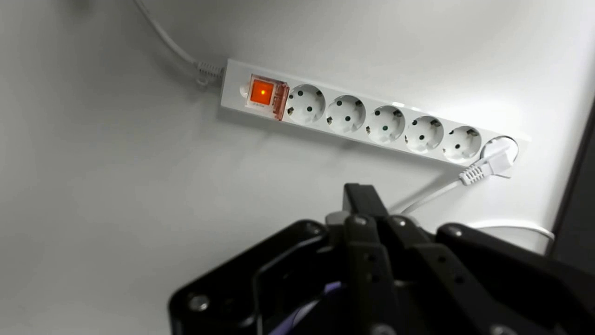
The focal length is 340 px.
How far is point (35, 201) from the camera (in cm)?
42.3
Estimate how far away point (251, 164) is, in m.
0.407
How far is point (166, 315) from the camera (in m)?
0.079
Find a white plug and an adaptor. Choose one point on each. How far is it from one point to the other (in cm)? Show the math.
White plug: pixel (499, 163), depth ≈ 35.0 cm
Adaptor: pixel (366, 118), depth ≈ 34.9 cm
Offset across the image ≈ 14.4 cm
Depth offset = 35.0 - 34.9 = 0.1 cm
Distance = √(offset across the image² + depth offset²) = √(14.4² + 0.1²) = 14.4 cm
